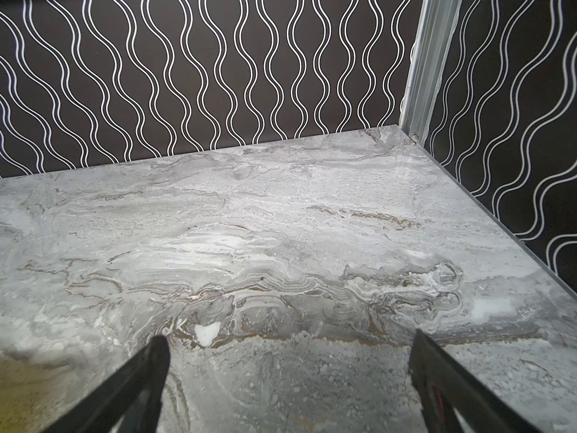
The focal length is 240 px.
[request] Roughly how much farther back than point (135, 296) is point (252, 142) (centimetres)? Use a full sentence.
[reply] Taking point (135, 296) as the reference, point (252, 142) is farther away by 23.8 cm.
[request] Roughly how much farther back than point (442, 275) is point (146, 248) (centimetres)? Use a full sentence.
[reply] Taking point (442, 275) as the reference, point (146, 248) is farther away by 6.0 cm.
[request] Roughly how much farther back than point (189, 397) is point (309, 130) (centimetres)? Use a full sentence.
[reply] Taking point (189, 397) as the reference, point (309, 130) is farther away by 29.6 cm.
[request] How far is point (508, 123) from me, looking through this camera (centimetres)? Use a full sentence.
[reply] The distance between the camera and point (508, 123) comes out to 28.6 cm.
